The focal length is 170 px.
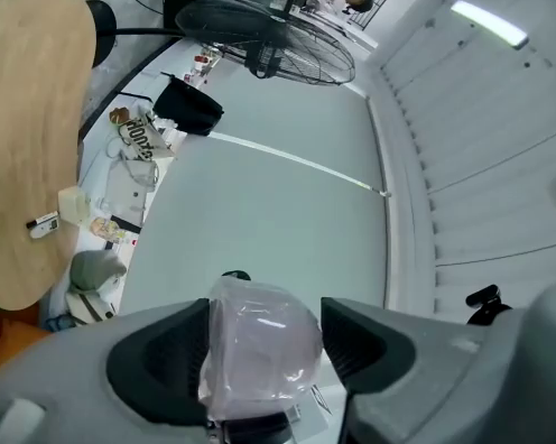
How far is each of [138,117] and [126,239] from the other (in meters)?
0.730

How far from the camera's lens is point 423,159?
1.567 m

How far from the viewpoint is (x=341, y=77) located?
2.010m

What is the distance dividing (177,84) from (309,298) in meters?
1.899

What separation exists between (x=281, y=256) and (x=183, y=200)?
76.8 centimetres

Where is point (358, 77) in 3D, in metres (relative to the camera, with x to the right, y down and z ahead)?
(1.277, -2.250, 2.016)

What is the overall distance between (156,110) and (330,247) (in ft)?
5.388

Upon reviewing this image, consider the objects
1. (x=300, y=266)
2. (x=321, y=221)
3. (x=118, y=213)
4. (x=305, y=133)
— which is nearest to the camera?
(x=118, y=213)

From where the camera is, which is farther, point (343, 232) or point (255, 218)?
point (343, 232)

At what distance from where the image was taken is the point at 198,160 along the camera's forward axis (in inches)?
44.50

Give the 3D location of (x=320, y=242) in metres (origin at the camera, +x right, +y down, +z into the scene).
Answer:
(0.320, 0.159, 1.264)

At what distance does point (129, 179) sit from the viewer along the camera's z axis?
0.762 m

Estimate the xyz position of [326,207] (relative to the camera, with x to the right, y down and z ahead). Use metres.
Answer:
(0.404, -0.115, 1.368)

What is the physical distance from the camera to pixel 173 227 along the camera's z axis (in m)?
0.964

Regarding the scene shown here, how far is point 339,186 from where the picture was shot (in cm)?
147.1

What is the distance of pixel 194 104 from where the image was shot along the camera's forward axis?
1.047 meters

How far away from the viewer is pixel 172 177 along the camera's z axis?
1036 mm

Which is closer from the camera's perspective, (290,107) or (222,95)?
(222,95)

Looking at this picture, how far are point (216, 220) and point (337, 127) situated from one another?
1660mm

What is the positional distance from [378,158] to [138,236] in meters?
2.449

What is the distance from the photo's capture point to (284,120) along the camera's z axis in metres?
1.485

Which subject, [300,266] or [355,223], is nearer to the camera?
[300,266]

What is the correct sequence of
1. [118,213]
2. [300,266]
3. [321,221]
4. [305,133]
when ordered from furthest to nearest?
[305,133] > [321,221] > [300,266] > [118,213]
